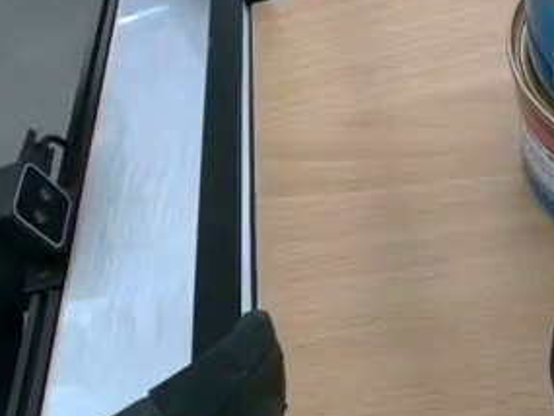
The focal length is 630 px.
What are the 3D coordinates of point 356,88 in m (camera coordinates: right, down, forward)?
(0.028, -0.041, 0.219)

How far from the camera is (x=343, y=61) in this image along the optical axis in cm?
22.9

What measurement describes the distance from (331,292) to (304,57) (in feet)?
0.33

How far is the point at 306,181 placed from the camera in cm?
20.1

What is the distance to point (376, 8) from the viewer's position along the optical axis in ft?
0.79

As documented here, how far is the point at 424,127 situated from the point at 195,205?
0.814 ft

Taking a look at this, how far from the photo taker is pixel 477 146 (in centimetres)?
18.7

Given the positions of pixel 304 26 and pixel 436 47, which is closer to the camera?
pixel 436 47

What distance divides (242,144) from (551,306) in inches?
3.68

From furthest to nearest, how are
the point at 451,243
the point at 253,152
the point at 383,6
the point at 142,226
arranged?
the point at 142,226 → the point at 383,6 → the point at 253,152 → the point at 451,243

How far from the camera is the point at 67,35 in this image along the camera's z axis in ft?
7.05

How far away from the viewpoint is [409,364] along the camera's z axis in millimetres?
155

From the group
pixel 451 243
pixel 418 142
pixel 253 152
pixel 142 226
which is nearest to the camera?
pixel 451 243

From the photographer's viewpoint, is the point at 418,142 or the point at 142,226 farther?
the point at 142,226

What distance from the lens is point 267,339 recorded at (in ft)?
0.32

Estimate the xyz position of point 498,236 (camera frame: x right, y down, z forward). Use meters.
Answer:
(0.061, 0.008, 0.168)

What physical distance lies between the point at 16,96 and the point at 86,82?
1627mm

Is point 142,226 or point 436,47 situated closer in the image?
point 436,47

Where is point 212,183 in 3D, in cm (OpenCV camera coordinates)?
(-1.6, -0.6, 16.9)

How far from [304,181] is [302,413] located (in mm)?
74

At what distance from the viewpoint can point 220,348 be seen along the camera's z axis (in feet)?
0.31

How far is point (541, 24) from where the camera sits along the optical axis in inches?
4.80

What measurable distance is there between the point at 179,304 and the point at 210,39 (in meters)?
0.21
